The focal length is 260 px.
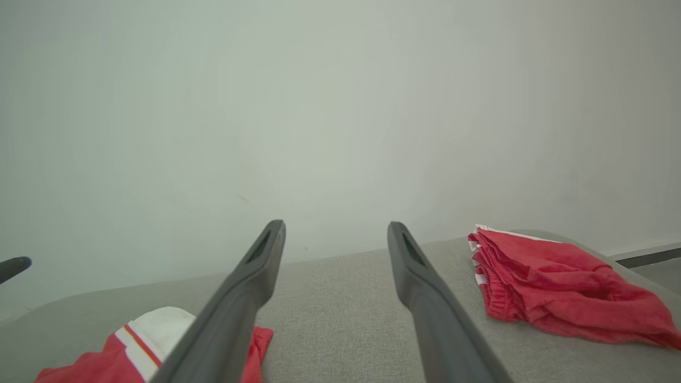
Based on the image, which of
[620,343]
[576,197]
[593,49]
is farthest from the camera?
[576,197]

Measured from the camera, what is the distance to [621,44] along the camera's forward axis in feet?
1.836

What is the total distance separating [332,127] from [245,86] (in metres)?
0.229

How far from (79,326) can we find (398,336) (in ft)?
1.577

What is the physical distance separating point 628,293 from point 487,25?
0.580 meters

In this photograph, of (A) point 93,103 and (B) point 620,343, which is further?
(A) point 93,103

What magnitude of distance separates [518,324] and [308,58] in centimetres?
61.4

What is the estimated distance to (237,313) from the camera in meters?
0.071

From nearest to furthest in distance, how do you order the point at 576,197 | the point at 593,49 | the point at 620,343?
the point at 620,343, the point at 593,49, the point at 576,197

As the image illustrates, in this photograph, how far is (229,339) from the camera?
64 millimetres

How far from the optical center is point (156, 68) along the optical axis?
61.4 centimetres

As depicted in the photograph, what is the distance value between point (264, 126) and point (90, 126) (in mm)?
462

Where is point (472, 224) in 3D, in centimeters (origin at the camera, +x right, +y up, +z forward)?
(36.4, -8.6, 70.5)

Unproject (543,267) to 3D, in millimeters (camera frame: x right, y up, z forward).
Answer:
(219, -80, 273)

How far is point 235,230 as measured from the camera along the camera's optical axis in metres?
0.727

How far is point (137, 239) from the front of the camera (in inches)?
29.32

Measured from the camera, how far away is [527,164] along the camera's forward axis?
0.652 m

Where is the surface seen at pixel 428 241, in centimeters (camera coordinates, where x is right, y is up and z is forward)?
(24.8, -13.6, 72.6)

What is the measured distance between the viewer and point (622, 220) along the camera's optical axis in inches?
27.19

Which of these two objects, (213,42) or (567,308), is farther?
(213,42)

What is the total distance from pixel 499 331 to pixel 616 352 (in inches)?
3.71

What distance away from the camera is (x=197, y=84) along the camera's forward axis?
621mm

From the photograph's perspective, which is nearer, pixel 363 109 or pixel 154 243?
pixel 363 109
